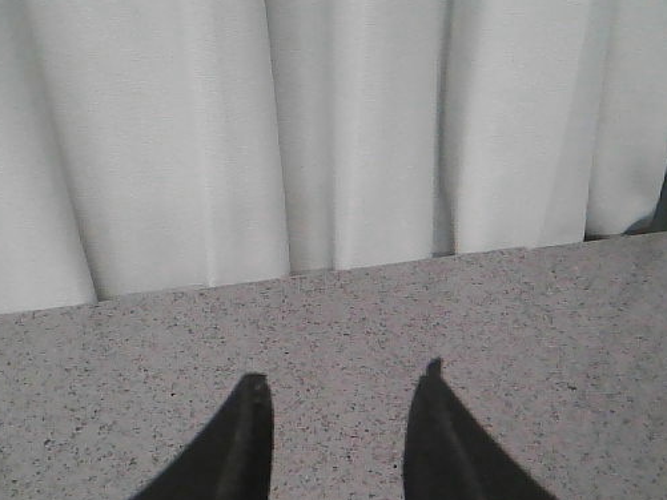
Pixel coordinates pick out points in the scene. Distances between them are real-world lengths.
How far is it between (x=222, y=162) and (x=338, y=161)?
0.317ft

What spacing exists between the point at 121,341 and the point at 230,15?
0.818ft

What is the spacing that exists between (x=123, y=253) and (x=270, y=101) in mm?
185

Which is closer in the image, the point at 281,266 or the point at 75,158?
the point at 75,158

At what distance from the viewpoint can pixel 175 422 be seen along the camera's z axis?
438 millimetres

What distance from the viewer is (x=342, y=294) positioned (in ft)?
1.794

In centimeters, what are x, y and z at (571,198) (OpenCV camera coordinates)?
(21.5, -4.6, 59.1)

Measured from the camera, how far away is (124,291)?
563 millimetres

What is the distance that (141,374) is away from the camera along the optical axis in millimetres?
471

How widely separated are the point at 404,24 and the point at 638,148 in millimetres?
290

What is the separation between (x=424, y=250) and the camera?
588mm

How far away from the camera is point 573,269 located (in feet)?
1.916

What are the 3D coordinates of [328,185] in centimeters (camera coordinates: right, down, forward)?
(-0.4, -5.4, 54.7)

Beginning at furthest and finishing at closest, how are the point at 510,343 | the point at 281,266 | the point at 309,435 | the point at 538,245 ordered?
the point at 538,245
the point at 281,266
the point at 510,343
the point at 309,435

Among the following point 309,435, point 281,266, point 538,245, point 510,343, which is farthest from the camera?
point 538,245

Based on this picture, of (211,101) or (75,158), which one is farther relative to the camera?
(75,158)

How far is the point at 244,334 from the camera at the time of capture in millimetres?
506

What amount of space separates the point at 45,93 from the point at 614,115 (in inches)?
18.61

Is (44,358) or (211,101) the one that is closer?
(211,101)

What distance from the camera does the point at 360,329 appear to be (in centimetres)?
51.4

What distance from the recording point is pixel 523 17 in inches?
18.89

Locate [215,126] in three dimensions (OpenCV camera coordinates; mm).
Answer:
(-83, -86, 458)

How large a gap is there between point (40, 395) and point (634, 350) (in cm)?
43.2
